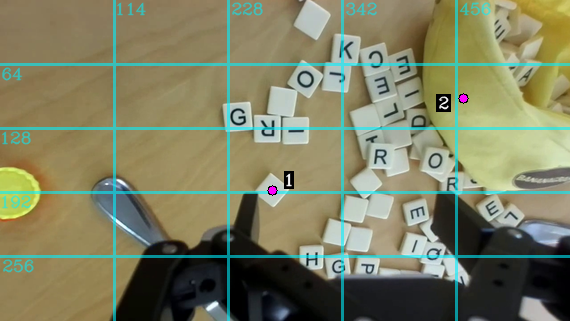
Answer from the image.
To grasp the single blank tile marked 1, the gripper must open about 0.020 metres.
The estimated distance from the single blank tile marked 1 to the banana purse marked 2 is 0.143 metres.
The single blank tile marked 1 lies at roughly 0.242 metres from the camera.
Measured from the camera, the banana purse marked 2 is 0.212 metres away.
